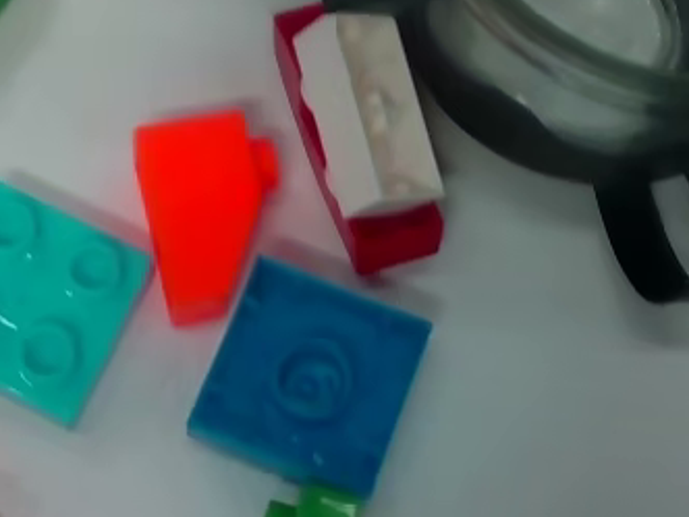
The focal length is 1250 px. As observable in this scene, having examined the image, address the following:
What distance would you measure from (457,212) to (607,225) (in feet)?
0.089

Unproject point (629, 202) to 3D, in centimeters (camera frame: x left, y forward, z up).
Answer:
(-5.0, 22.6, 1.0)

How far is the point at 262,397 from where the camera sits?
20.6cm

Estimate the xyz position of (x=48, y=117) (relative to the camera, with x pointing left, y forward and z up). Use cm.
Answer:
(5.3, 22.5, 2.5)

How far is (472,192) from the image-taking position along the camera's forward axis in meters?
0.231

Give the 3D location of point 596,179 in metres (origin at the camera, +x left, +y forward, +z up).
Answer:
(-0.044, 0.226, 0.014)

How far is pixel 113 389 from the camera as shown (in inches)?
8.29

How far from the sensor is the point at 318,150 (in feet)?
0.706

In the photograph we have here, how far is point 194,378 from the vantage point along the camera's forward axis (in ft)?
0.699

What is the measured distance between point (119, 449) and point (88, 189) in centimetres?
4.7

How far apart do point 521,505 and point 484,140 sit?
0.211ft

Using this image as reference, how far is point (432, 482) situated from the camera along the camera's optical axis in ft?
0.697

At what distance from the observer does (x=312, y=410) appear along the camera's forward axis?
0.676ft

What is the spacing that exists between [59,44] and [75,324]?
2.20 inches

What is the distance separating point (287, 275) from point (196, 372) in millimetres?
23

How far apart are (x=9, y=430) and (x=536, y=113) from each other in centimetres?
10.2

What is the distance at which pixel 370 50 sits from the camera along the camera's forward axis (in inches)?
8.72

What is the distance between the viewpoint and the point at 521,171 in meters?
0.234
